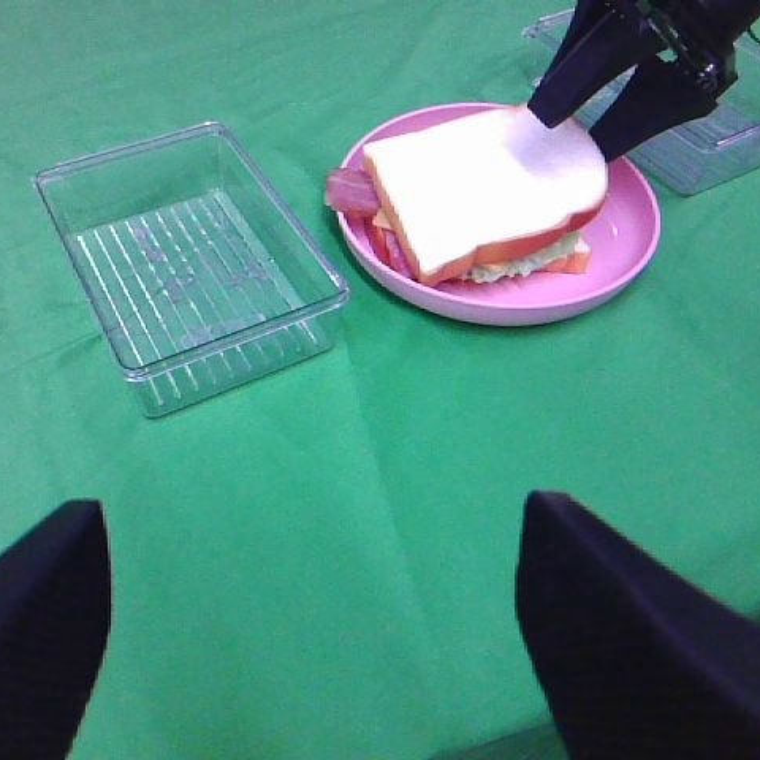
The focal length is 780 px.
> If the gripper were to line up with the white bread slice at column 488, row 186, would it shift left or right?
right
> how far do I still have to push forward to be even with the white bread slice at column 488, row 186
15.4 inches
